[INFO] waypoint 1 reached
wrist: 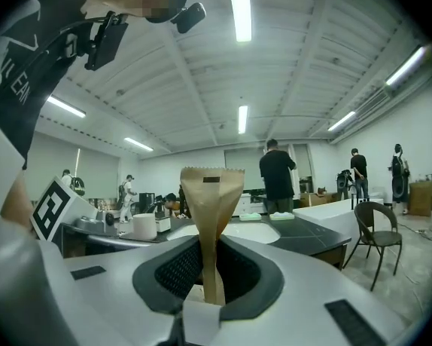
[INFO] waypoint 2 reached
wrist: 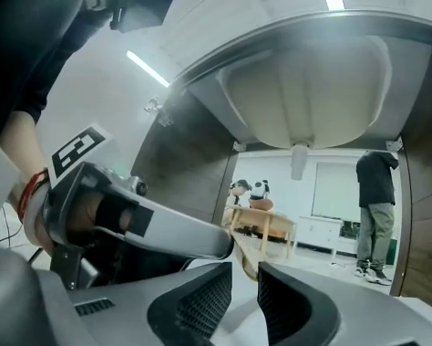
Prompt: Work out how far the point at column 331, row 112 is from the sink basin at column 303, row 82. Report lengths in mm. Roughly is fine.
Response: ~100 mm.

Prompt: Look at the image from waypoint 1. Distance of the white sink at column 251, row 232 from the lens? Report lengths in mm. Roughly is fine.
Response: ~421 mm.

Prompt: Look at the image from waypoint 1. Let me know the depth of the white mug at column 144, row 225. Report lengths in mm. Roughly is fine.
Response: ~342 mm.

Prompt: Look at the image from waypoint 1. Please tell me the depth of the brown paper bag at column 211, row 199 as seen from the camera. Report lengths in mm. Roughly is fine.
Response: ~85 mm.

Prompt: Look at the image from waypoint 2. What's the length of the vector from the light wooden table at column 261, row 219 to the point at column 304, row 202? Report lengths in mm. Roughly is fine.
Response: ~3084 mm.

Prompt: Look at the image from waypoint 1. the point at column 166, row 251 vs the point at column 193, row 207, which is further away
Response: The point at column 193, row 207.

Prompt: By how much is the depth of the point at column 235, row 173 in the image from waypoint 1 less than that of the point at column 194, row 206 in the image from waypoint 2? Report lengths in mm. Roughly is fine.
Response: 447 mm.

